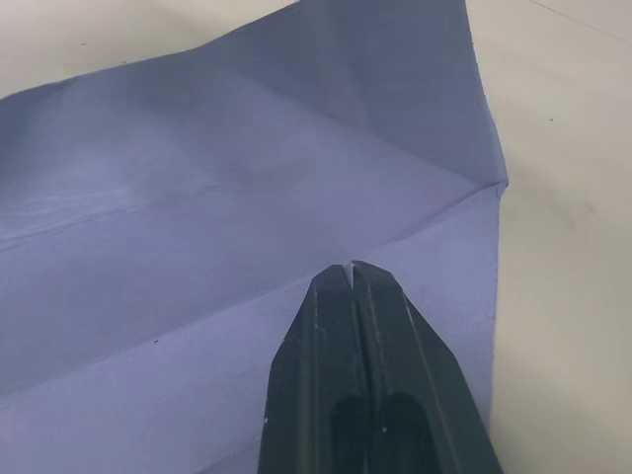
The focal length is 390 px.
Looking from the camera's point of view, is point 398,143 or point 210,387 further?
point 398,143

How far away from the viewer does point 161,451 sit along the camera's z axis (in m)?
0.078

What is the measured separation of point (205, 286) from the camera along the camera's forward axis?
101mm

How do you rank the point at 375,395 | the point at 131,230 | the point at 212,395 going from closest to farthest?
1. the point at 375,395
2. the point at 212,395
3. the point at 131,230

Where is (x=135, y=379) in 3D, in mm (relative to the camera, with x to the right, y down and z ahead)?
(-41, 33, 87)

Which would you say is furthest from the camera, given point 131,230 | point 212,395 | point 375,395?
point 131,230

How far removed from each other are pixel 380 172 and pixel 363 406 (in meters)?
0.088

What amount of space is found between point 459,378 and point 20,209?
0.133m

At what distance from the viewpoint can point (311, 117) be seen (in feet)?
0.476

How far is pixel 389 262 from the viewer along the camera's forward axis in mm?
105

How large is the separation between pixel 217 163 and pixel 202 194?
0.015m

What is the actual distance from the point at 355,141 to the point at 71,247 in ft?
0.320

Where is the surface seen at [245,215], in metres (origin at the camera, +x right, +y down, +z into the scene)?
(-0.022, -0.006, 0.120)

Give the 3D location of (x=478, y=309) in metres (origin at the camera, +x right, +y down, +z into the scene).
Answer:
(0.041, 0.019, 0.098)

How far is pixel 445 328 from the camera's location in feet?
0.308

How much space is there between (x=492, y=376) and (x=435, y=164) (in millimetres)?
68

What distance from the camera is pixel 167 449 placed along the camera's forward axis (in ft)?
0.255

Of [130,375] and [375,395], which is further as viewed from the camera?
[130,375]

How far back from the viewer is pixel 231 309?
96mm

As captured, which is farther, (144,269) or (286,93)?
(286,93)

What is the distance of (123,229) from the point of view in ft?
0.382

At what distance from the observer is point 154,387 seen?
0.086 metres

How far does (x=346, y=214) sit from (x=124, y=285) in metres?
0.066
